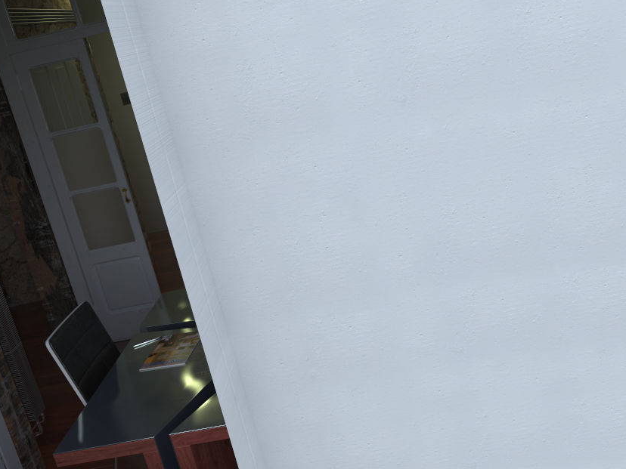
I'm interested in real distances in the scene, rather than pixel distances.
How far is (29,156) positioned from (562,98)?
13.3ft

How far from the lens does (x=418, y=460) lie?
1.87m

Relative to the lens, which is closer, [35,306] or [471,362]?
[471,362]

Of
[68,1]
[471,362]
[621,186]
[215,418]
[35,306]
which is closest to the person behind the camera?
[621,186]

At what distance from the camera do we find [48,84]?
451cm

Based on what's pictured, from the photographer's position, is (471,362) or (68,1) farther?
(68,1)

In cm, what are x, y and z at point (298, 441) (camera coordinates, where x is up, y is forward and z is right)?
(-56, 187, -4)

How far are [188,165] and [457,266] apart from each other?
711 millimetres

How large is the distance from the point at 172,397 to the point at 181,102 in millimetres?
1553

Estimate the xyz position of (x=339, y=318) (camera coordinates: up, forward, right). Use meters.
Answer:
(-0.21, 1.74, 0.07)

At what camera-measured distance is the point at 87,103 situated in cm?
454

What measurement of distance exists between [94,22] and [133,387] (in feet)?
8.47

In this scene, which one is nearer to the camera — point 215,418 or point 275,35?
point 275,35

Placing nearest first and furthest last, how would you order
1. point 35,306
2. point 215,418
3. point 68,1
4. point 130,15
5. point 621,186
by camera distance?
point 130,15 → point 621,186 → point 215,418 → point 68,1 → point 35,306

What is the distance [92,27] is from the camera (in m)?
4.34

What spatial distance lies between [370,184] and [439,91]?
10.9 inches

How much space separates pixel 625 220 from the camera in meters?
1.60

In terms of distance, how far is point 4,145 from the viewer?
4.67 meters

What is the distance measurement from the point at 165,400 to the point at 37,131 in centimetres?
264

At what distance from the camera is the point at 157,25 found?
153 cm

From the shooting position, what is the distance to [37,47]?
14.5 ft

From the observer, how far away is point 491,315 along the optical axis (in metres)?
1.71

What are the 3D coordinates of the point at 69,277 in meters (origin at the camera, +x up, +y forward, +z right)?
(-0.31, 4.96, -1.77)
